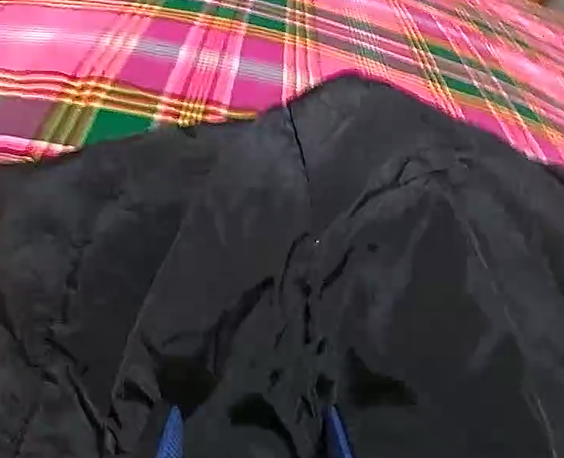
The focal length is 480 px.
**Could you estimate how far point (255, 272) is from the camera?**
135 mm

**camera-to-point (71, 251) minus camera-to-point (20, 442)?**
35 mm

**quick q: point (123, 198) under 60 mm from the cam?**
No

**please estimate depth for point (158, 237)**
138 mm

